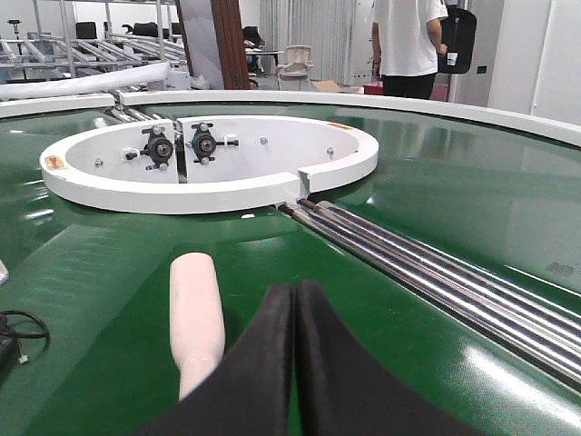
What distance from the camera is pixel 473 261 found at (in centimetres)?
53.7

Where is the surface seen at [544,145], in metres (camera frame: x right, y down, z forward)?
(0.598, -0.135, 1.082)

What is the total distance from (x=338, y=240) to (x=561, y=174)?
0.543 meters

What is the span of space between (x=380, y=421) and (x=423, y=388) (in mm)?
309

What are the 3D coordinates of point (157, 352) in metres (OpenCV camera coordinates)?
(-0.112, 0.125, 0.375)

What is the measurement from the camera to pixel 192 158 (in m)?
1.162

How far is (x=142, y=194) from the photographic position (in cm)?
62.9

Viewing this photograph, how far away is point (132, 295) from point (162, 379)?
0.427 ft

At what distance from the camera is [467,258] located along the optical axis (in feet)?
1.776

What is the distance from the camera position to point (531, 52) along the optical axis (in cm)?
329.9

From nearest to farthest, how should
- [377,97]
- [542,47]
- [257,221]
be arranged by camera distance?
[257,221], [377,97], [542,47]

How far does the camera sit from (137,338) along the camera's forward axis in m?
0.392

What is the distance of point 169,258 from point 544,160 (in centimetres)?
82.0

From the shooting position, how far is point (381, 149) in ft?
3.429

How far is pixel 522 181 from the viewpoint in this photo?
0.828 m

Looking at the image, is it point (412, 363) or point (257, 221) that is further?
point (257, 221)

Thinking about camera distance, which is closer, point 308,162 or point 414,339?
point 414,339

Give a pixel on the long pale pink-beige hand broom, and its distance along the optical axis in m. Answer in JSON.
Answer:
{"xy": [197, 318], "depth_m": 0.319}
